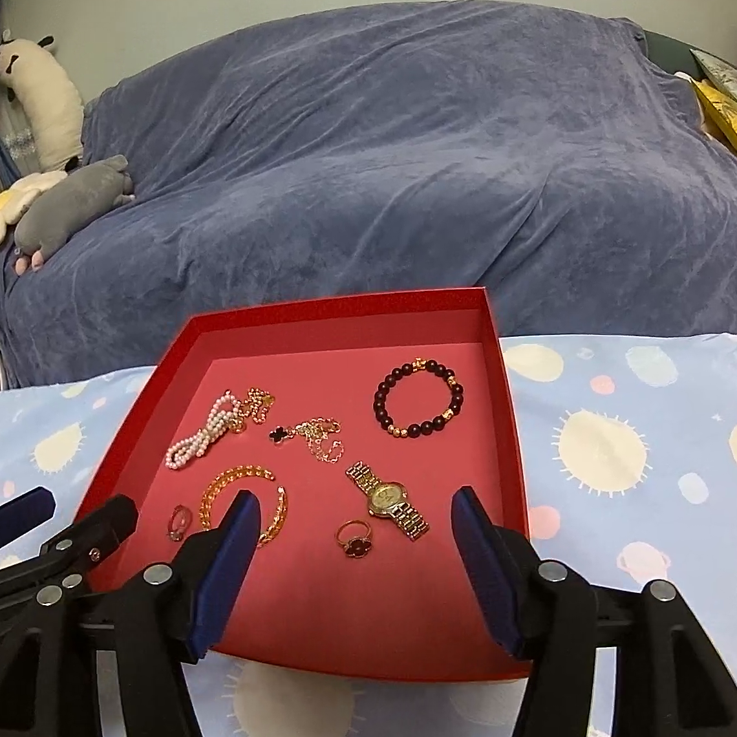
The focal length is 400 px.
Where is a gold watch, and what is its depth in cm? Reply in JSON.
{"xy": [386, 496], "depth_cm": 21.1}
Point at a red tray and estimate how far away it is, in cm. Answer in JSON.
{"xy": [397, 613], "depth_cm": 17.2}
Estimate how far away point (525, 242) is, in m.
0.619
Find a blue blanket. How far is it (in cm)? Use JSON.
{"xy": [509, 149], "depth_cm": 70.0}
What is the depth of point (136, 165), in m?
1.057
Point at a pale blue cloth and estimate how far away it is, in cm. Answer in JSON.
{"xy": [638, 421], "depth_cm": 22.1}
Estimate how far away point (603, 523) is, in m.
0.180
